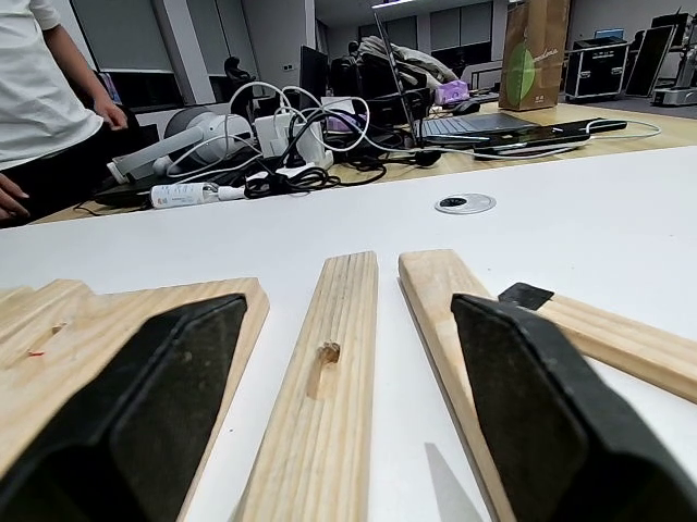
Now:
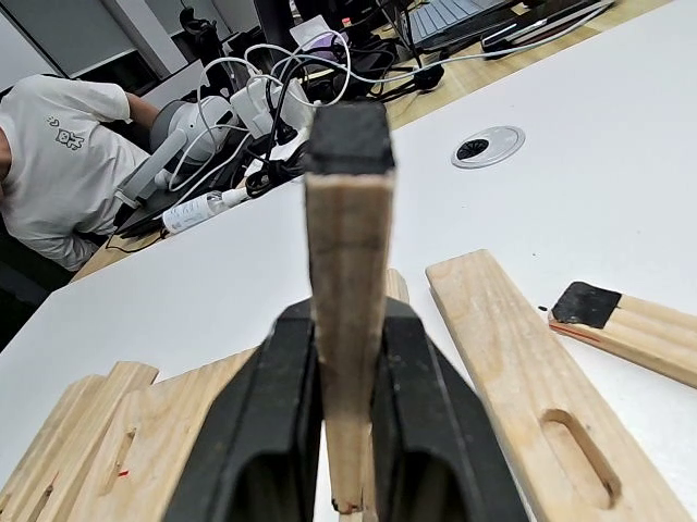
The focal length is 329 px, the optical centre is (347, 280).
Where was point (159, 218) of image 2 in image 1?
[145, 193]
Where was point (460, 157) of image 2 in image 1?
[442, 205]
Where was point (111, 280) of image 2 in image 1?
[71, 230]
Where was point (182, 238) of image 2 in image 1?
[161, 214]
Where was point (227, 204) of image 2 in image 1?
[220, 198]
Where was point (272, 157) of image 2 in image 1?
[278, 172]
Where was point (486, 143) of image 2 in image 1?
[464, 201]
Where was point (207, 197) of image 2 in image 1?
[204, 186]
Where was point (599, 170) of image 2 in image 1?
[548, 230]
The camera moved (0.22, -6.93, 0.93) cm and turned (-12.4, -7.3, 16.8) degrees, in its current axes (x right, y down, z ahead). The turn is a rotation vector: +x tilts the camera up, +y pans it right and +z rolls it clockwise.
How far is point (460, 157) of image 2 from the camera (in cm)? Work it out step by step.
Same point in image 1: (442, 205)
Lens distortion: small
With the camera's turn undone = (442, 205) rotated by (12.4, 7.3, -16.8) degrees = (459, 85)
Parallax in y = 85 - 157 = -72 px
Pixels from centre = 85 - 280 = -195 px
Depth = (focal length · move down - pixels from centre · move ahead) / parallax = (329 · (-6.93) - (-195) · 0.93) / (-72) = (-2279.97 - (-181.35)) / (-72) = -2098.62 / (-72) = 29.1 cm
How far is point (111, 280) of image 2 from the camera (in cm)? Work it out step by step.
Same point in image 1: (71, 230)
Lens distortion: small
With the camera's turn undone = (71, 230) rotated by (12.4, 7.3, -16.8) degrees = (117, 236)
Parallax in y = 236 - 280 = -44 px
Pixels from centre = 236 - 280 = -44 px
Depth = (focal length · move down - pixels from centre · move ahead) / parallax = (329 · (-6.93) - (-44) · 0.93) / (-44) = (-2279.97 - (-40.92)) / (-44) = -2239.05 / (-44) = 50.9 cm
